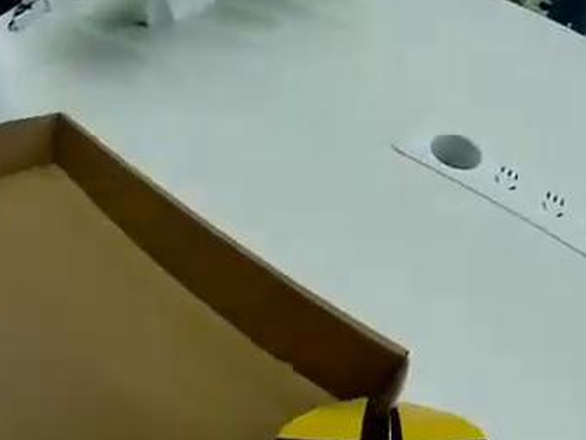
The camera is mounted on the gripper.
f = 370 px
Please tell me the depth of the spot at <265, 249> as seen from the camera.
Around 8.6 in.

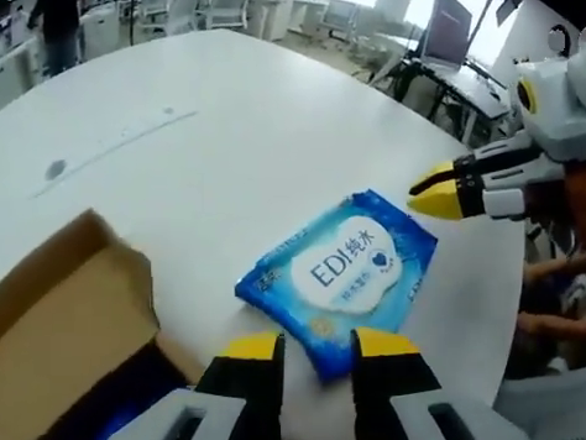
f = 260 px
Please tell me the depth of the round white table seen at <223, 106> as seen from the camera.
Around 15.9 in.

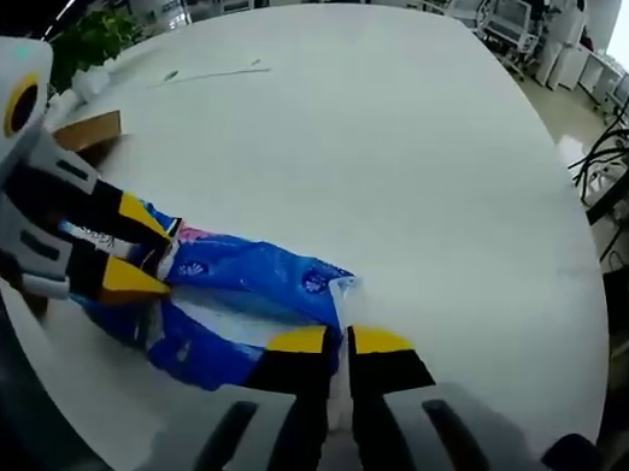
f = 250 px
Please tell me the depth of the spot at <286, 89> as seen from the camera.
Around 11.8 in.

